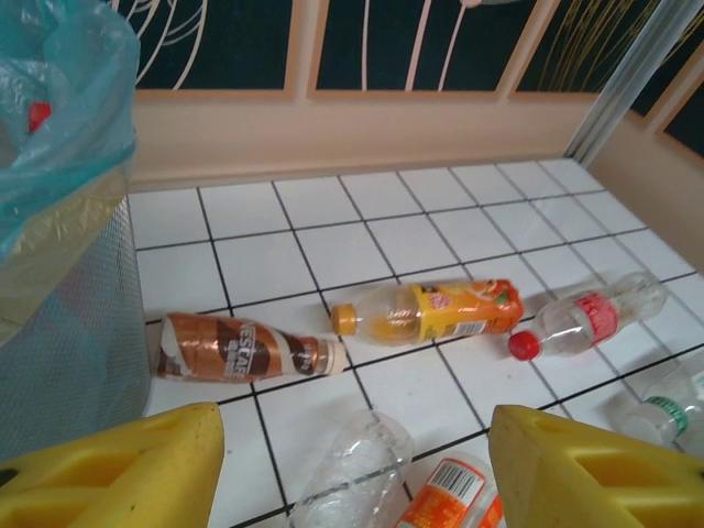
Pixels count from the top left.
In the photo, the orange-juice bottle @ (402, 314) appears, relative to the round red cap @ (524, 345), more to the left.
Keeping the gripper fixed, to line up with it the orange label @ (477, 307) would have to be pushed in this view to the left.
